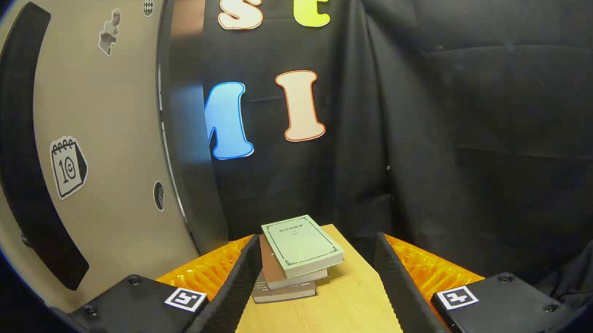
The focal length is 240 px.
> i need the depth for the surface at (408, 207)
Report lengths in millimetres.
859 mm
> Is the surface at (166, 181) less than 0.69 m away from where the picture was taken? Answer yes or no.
yes
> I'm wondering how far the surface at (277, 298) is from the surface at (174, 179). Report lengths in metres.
0.442 m
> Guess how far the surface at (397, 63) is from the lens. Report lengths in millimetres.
745 mm
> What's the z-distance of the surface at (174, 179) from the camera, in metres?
0.339 m
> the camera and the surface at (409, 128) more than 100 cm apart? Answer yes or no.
no
